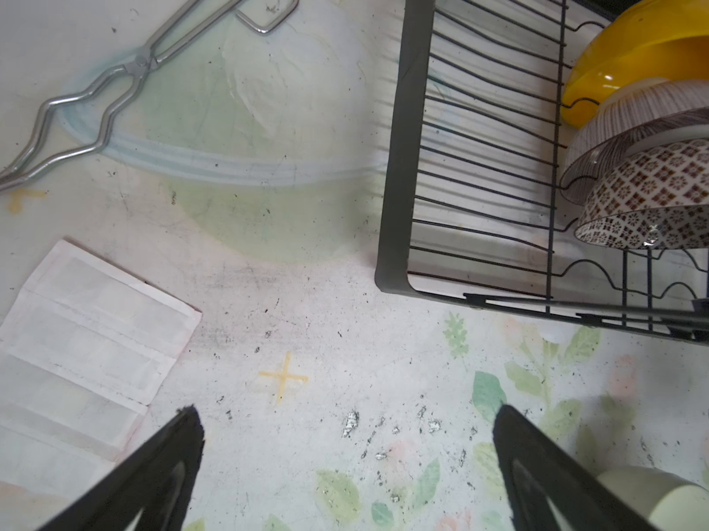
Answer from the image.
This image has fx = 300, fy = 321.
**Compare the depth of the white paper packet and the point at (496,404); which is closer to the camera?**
The white paper packet.

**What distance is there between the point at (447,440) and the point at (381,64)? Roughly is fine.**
29 centimetres.

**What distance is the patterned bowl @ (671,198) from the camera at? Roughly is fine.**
18 centimetres.

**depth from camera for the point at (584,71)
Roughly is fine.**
24 centimetres.

